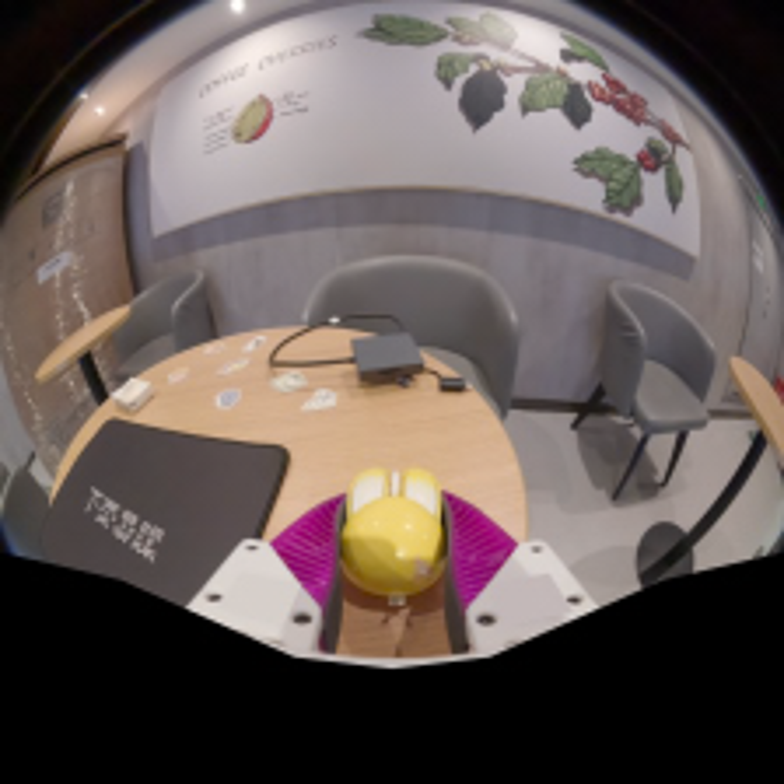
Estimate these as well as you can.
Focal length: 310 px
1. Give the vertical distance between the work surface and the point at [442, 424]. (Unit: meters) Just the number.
0.000
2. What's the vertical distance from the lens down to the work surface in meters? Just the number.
0.187
